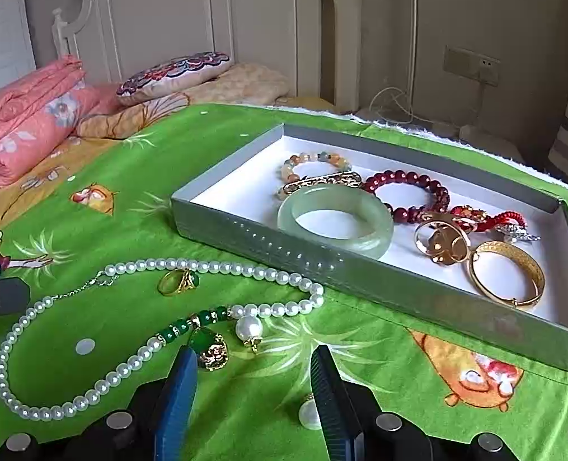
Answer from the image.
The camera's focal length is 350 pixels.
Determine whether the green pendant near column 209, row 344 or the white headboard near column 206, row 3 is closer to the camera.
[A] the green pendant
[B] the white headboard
[A] the green pendant
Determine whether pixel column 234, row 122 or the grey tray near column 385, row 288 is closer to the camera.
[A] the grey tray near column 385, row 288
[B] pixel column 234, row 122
[A] the grey tray near column 385, row 288
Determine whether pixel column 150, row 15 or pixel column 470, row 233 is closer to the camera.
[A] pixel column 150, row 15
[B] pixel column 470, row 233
[B] pixel column 470, row 233
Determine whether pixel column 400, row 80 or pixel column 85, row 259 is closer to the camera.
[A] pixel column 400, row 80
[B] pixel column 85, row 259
[B] pixel column 85, row 259
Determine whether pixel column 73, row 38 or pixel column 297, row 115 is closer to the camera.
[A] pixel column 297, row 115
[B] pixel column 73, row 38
[A] pixel column 297, row 115
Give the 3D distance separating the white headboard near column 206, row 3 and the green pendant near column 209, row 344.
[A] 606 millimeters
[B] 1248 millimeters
[B] 1248 millimeters
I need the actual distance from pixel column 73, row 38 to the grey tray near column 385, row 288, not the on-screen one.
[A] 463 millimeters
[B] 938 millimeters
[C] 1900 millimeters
[C] 1900 millimeters
